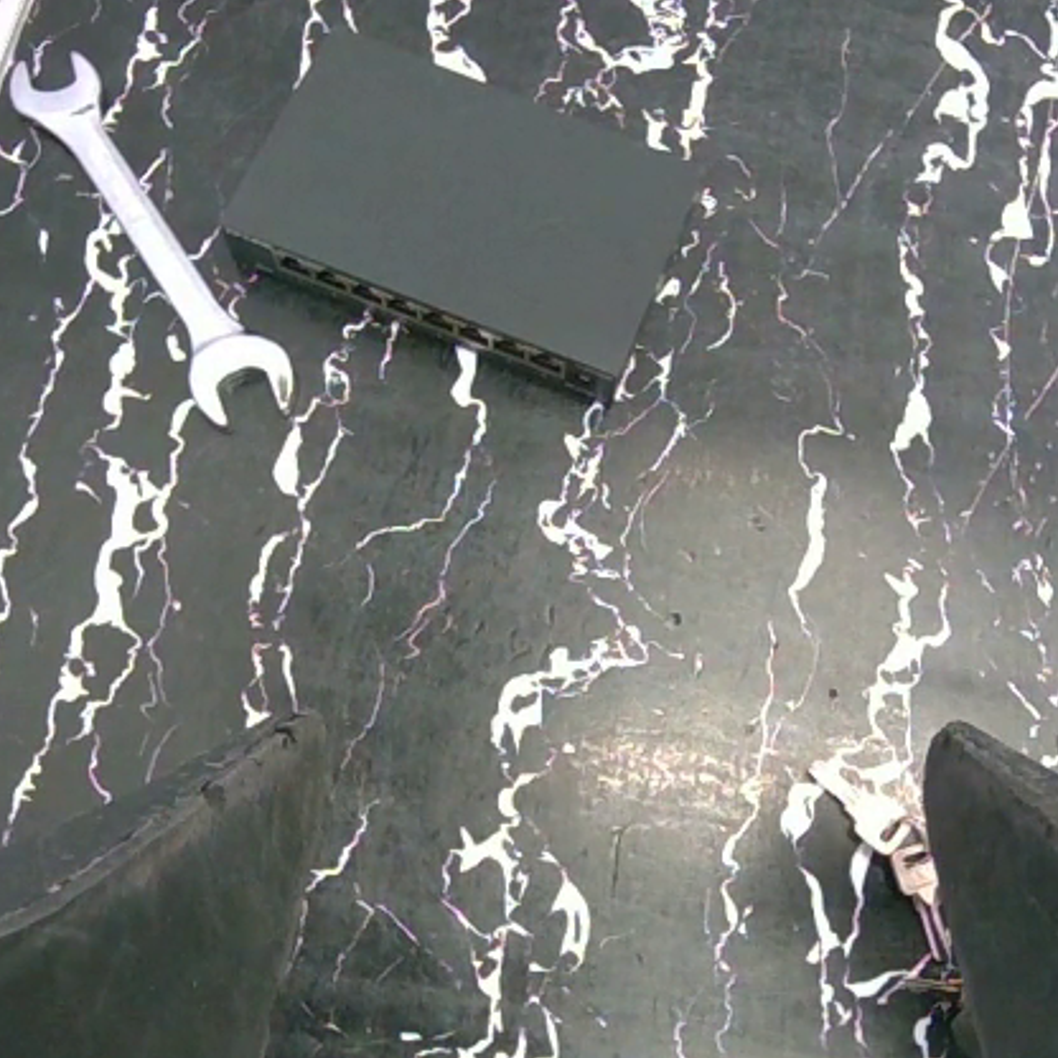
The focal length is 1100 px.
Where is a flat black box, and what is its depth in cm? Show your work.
Position in the image: (459, 209)
Edge pixels: (268, 137), (658, 277)
Span in pixels = sqrt((658 - 268)^2 + (277 - 137)^2) = 414 px
True span: about 15.7 cm
Depth = focal length * true span / span in pixels = 1100 * 15.7 / 414 = 41.7 cm
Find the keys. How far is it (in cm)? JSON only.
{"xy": [881, 827], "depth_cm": 39.2}
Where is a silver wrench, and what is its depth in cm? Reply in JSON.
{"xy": [151, 237], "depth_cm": 42.2}
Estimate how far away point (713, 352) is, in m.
0.437
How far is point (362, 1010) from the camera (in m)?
0.361
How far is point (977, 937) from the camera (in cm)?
12.6
